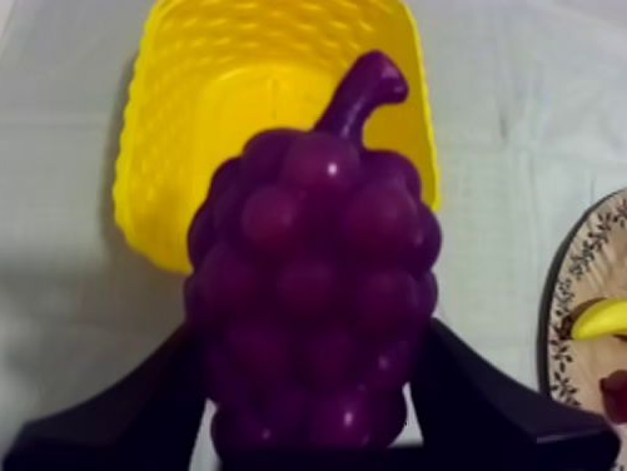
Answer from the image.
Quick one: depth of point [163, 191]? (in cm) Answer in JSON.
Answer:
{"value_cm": 33.8}
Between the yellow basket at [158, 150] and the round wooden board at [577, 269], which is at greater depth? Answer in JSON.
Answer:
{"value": "round wooden board"}
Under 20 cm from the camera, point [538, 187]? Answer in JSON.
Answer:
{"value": false}
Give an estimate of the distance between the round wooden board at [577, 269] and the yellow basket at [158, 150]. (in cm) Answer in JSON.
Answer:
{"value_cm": 36.3}
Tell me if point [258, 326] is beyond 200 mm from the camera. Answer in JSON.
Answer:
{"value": false}
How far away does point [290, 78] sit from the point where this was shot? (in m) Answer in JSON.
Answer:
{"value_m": 0.425}
